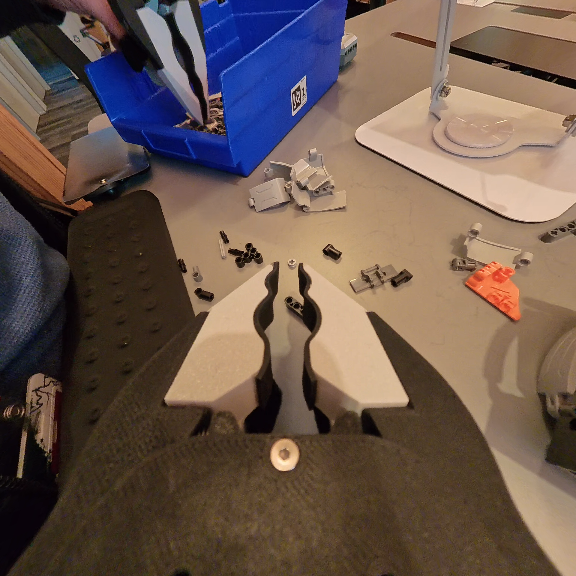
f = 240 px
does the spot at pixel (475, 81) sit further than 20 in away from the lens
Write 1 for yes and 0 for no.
0
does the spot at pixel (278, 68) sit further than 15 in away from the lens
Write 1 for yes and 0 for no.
0
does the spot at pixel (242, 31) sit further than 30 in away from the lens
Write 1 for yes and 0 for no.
0
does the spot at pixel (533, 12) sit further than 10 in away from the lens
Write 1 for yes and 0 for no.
1
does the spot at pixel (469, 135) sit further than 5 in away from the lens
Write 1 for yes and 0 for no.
1
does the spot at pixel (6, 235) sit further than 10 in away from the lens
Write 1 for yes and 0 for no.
0
